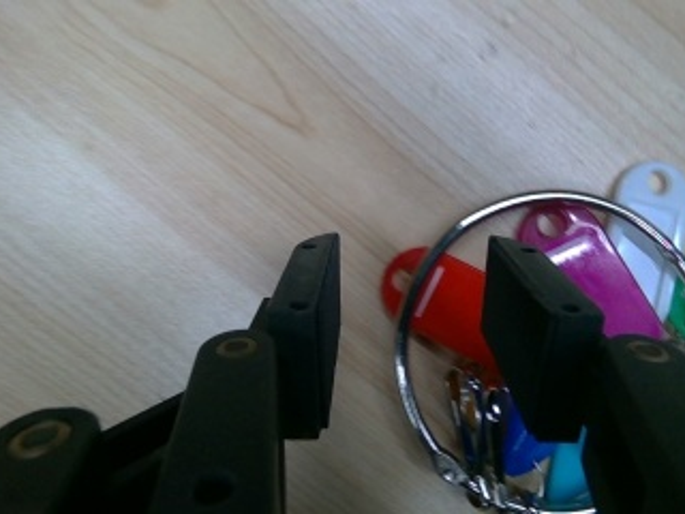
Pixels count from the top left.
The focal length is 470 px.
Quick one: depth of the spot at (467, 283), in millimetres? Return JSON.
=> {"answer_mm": 119}
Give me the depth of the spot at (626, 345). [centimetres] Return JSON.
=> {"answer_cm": 7}
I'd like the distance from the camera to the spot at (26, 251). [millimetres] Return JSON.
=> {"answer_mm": 127}
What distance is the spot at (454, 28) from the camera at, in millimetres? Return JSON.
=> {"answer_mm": 122}
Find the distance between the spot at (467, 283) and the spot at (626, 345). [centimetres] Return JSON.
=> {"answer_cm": 5}
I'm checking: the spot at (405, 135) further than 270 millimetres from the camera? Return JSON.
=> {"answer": false}
